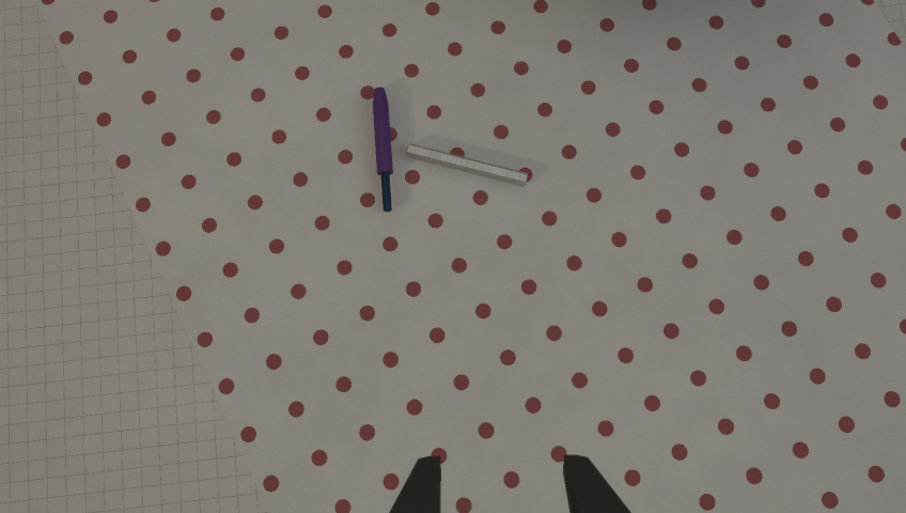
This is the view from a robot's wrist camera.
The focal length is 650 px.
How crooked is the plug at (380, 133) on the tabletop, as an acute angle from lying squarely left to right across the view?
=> 85 deg
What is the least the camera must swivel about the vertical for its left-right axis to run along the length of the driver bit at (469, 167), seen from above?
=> 15 deg
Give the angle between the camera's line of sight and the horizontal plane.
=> 81 deg
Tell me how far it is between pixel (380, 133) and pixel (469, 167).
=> 4.4 cm
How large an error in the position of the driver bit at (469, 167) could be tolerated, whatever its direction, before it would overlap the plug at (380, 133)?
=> 0.6 cm
